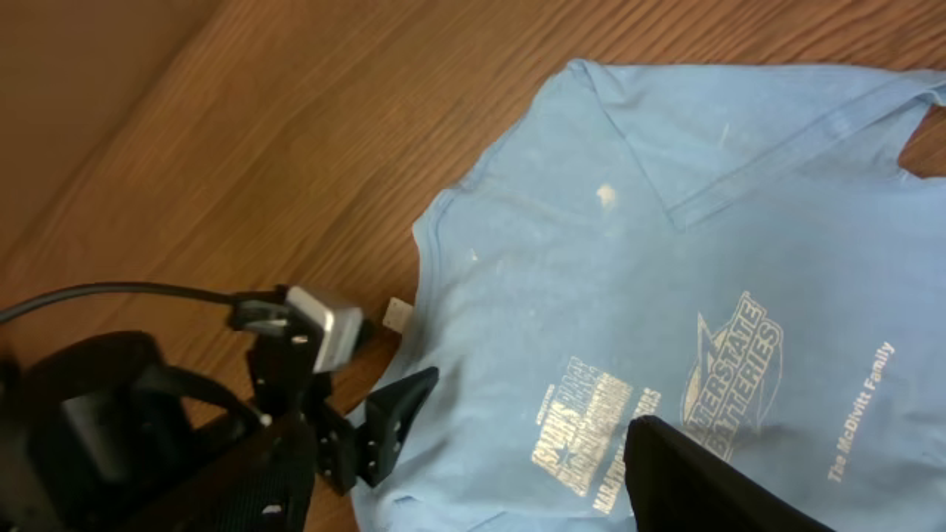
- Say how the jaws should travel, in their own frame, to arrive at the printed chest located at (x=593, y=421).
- Right: 9.4 centimeters, down: 19.1 centimeters, forward: 21.2 centimeters
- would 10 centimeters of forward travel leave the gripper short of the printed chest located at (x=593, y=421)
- Yes
